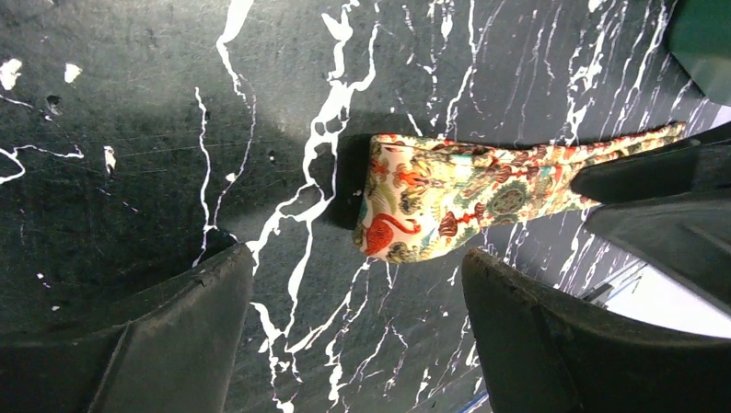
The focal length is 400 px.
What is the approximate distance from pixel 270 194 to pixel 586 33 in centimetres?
22.9

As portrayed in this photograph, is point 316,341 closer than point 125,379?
No

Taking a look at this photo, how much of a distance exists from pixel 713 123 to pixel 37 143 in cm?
79.8

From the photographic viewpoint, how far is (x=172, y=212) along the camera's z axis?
0.13 meters

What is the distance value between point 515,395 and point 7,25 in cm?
14.6

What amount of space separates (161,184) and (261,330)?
0.08 metres

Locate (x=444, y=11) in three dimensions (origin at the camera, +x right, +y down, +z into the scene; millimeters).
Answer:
(33, -82, 167)

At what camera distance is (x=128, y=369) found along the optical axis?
2.73 inches

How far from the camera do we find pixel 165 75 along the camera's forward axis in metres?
0.11

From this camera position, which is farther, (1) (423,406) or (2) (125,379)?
(1) (423,406)

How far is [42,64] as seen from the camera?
9.3cm

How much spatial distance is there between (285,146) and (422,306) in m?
0.16

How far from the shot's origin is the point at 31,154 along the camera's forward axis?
9.9 centimetres

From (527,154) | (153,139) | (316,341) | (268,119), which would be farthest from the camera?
(527,154)

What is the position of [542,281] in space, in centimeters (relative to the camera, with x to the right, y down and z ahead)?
(17.9, 7.5, 40.1)

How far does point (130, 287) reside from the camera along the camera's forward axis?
0.13 metres

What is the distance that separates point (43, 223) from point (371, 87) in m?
0.12

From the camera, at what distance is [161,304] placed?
0.09m

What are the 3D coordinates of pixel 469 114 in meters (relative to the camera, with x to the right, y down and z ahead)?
(0.054, -0.048, 0.208)

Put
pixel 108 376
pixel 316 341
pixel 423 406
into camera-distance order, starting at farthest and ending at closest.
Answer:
pixel 423 406, pixel 316 341, pixel 108 376

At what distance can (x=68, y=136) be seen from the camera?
0.10 meters

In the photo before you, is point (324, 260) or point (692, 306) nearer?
point (324, 260)

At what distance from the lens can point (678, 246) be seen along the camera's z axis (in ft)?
0.57
